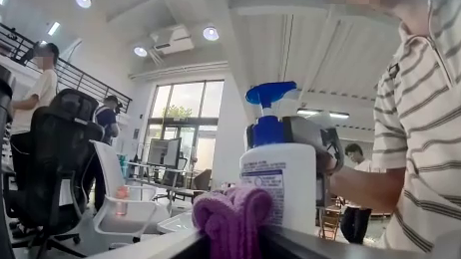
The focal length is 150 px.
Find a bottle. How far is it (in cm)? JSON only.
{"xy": [277, 165], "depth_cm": 10.7}
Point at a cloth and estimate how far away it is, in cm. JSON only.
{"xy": [230, 218], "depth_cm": 8.2}
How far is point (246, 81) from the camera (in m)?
2.462
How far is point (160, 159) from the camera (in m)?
2.298
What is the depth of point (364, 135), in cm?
388.8
